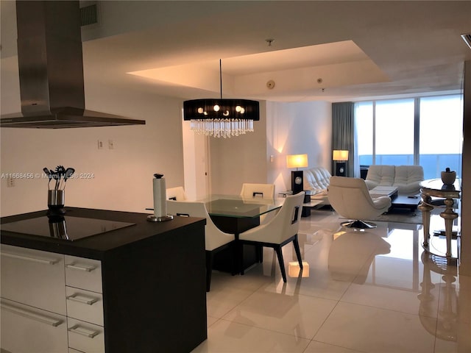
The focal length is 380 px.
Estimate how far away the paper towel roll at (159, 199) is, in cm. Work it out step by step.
Opposite edges: (159, 177), (160, 217)
Actual size ≈ 28.3 cm
Apparent size = √((160 − 159)² + (217 − 177)²) = 40 px
Depth = focal length × actual size ÷ apparent size = 380 × 28.3 ÷ 40 = 268.9 cm
